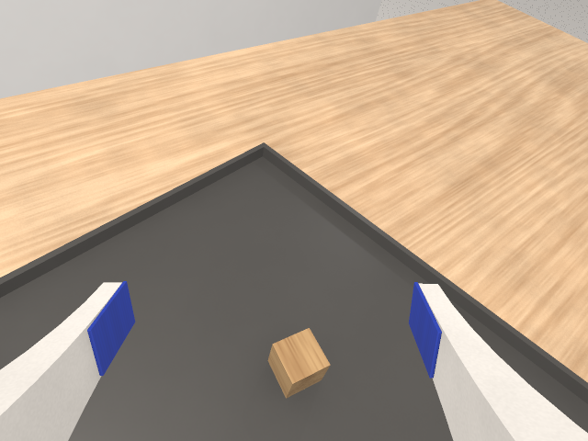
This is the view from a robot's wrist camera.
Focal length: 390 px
Let me know the depth of the tray at (247, 294).
Answer: 21.2cm.
Let me know the depth of the cube at (298, 362).
Answer: 17.2cm.
Let me know the depth of pixel (166, 407).
Answer: 17.0cm.
Let me know the depth of pixel (342, 364).
Answer: 19.5cm.
Let me know the depth of pixel (420, 360).
Answer: 20.3cm.
Let me know the depth of pixel (240, 14).
Answer: 62.7cm.
What is the distance between the camera and pixel (141, 343)?
Answer: 18.6cm.
Compute the depth of pixel (398, 116) in camera coordinates.
Answer: 36.0cm.
